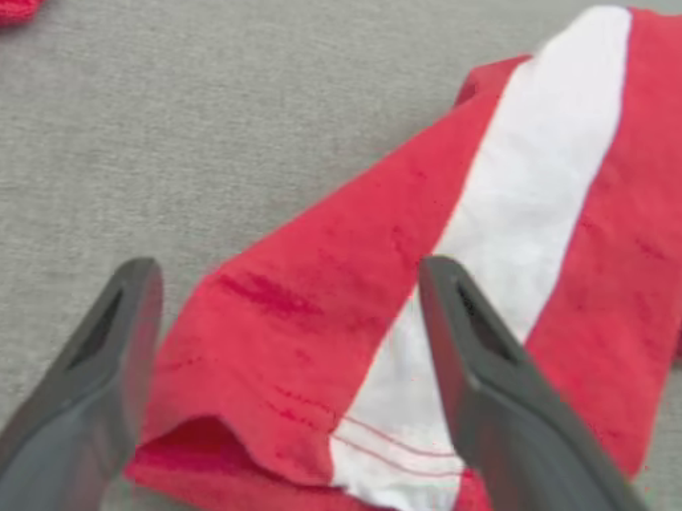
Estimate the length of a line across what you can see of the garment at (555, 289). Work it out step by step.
True size ≈ 9.5 cm
Edge pixels: (430, 127), (653, 416)
Size in pixels = sqrt((653 - 430)^2 + (416 - 127)^2) = 365 px
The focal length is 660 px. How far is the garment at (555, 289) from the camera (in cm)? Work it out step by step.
Depth = focal length * true size / size in pixels = 660 * 9.5 / 365 = 17.2 cm
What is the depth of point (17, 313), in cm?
17.2
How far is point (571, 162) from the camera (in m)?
0.173
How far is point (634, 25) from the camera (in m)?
0.194
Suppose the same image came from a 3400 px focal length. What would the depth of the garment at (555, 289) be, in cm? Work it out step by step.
Depth = focal length * true size / size in pixels = 3400 * 9.5 / 365 = 88.5 cm
